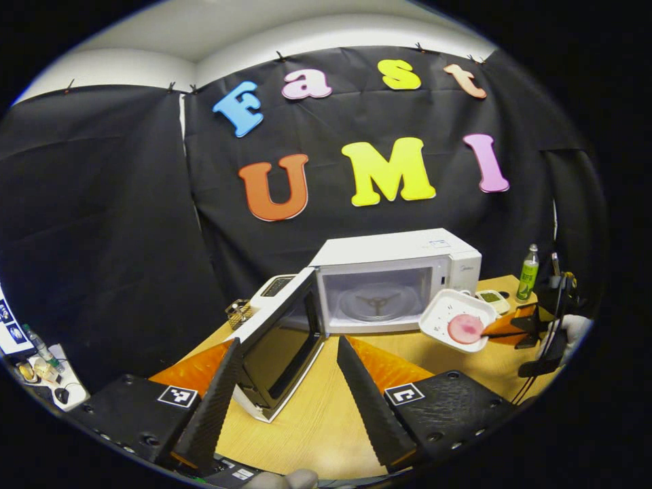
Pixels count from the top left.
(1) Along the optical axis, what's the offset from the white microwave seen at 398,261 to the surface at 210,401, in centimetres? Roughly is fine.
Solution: Something like -42 cm.
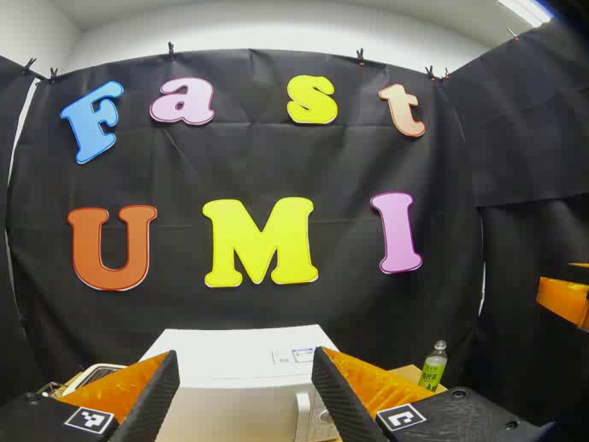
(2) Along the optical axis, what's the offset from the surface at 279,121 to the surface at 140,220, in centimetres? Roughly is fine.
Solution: Something like -15 cm.
